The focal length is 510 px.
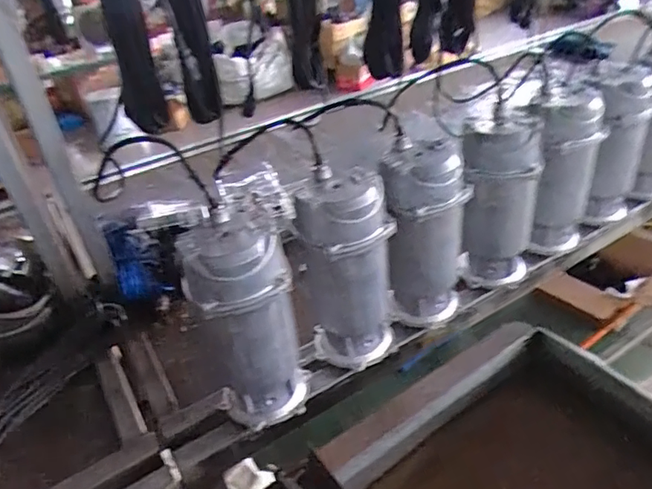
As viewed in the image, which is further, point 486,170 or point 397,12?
point 397,12

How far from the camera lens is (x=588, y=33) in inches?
43.10

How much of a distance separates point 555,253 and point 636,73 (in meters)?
0.364

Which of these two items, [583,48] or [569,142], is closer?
[569,142]

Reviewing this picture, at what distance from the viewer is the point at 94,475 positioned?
73.7 centimetres

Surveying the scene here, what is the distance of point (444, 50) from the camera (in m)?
1.132

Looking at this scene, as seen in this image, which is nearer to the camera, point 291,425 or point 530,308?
point 291,425

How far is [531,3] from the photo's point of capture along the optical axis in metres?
1.147

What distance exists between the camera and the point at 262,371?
698 millimetres

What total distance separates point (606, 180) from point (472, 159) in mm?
351

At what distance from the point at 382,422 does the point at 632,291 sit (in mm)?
1512

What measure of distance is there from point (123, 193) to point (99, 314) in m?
0.710

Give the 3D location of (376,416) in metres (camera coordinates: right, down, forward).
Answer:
(0.074, 0.252, 0.748)

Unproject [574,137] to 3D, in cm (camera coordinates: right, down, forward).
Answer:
(42.0, -18.0, 86.5)

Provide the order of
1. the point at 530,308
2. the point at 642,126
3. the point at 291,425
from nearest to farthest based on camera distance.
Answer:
1. the point at 291,425
2. the point at 642,126
3. the point at 530,308

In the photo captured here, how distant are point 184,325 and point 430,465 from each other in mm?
507

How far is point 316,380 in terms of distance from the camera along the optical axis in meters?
0.805

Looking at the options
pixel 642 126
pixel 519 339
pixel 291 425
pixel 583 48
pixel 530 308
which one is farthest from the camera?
pixel 530 308

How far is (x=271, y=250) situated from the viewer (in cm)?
62.9

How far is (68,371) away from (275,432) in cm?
38.4

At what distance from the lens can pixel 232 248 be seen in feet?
1.976

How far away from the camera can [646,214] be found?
114.8 centimetres

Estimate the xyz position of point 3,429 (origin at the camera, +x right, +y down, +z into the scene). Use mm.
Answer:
(-521, 298, 825)
